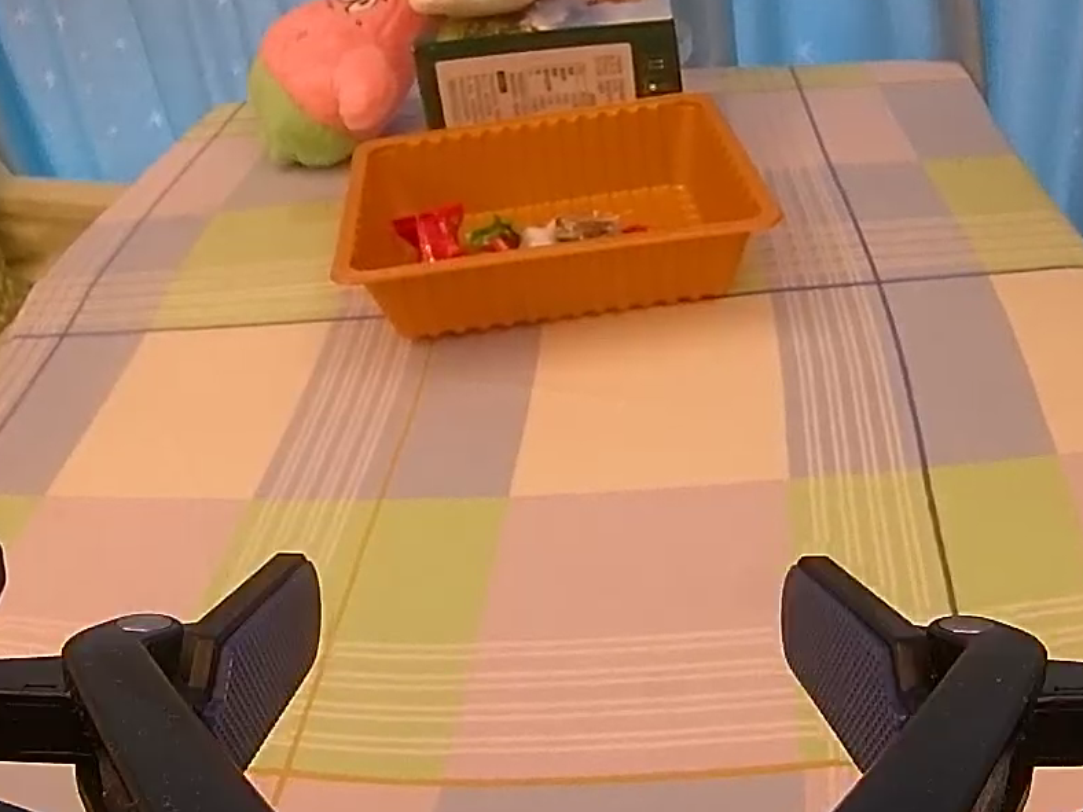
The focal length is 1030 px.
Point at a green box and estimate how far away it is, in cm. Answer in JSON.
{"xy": [588, 44], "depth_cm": 77.2}
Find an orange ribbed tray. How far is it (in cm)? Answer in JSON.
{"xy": [664, 162], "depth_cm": 79.1}
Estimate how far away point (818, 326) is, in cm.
63.3
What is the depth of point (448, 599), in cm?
49.1
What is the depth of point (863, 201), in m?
0.750
